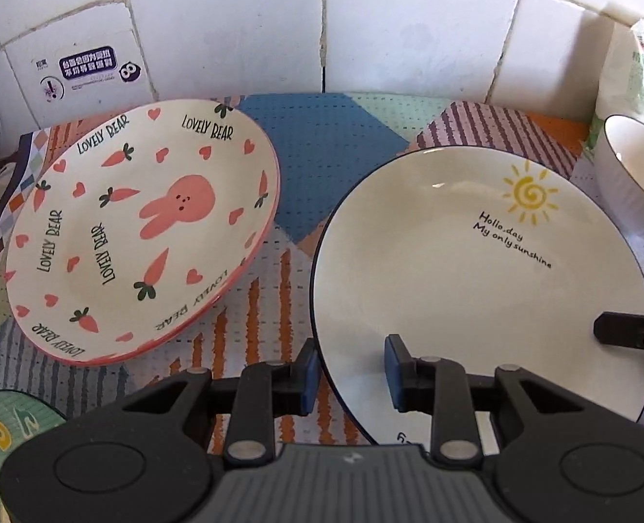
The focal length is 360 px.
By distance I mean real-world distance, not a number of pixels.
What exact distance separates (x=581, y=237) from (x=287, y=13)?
0.817 feet

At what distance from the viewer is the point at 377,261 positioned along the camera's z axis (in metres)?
0.187

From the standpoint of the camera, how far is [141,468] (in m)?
0.052

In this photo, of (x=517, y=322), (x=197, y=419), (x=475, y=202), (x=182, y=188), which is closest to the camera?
(x=197, y=419)

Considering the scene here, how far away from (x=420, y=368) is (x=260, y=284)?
0.406 feet

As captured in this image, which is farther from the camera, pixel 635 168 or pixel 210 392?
pixel 635 168

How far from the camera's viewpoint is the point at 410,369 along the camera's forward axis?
0.107 m

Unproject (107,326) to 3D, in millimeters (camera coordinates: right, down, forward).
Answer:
(-131, 39, 190)

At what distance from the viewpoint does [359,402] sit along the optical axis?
13.9 cm

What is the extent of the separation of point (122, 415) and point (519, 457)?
8.2cm

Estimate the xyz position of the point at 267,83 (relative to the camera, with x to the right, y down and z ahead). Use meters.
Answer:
(-0.046, -0.145, 0.269)

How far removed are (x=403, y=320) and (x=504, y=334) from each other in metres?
0.060

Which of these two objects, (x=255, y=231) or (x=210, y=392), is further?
(x=255, y=231)

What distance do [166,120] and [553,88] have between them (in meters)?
0.328

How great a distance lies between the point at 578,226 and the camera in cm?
18.2

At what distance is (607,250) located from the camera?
0.559 feet

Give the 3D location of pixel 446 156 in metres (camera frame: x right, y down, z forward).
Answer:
(0.076, -0.065, 0.209)

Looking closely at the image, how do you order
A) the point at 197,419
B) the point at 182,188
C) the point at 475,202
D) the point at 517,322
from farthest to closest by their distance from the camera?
the point at 182,188 → the point at 475,202 → the point at 517,322 → the point at 197,419

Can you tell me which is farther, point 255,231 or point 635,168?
point 635,168

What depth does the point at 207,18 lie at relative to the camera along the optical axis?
212 mm

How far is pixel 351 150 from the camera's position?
25.3 cm

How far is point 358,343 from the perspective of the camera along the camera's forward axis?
0.160 metres

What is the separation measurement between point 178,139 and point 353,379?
0.684 feet
